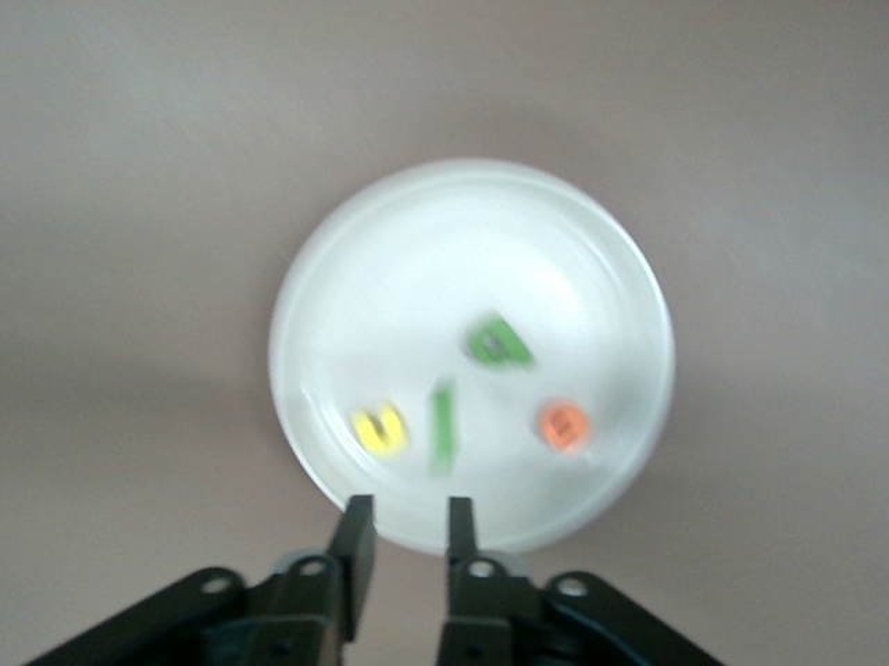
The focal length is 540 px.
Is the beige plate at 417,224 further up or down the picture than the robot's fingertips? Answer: Up.
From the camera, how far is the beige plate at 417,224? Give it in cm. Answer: Approximately 26.6 cm.
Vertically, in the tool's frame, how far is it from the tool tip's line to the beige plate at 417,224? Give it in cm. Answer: Up: 10.2 cm.
